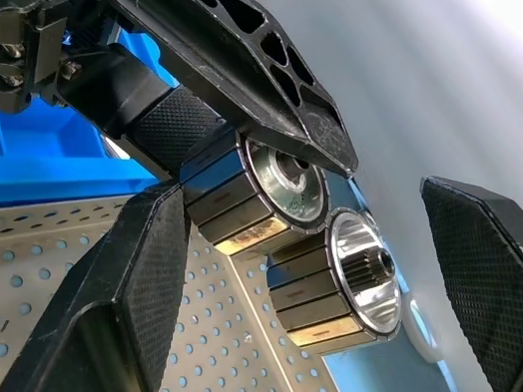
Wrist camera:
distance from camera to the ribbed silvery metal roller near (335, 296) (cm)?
I'd estimate 10 cm.
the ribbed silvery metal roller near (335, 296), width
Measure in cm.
4 cm
